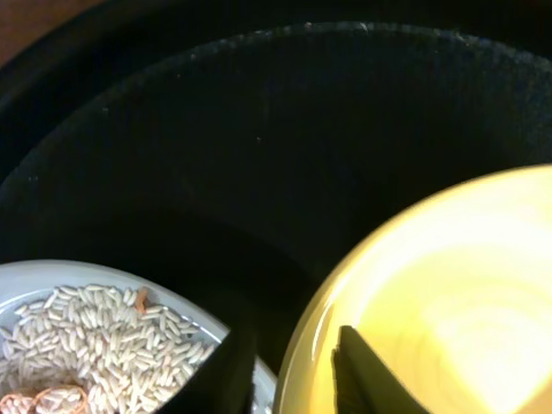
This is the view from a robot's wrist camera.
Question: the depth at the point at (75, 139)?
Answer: 0.147 m

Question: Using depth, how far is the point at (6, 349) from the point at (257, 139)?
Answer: 0.122 m

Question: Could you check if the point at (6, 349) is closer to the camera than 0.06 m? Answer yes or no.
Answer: no

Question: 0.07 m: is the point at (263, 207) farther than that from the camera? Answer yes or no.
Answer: yes

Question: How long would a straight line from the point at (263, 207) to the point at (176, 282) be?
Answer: 0.042 m

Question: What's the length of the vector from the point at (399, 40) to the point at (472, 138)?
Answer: 0.041 m

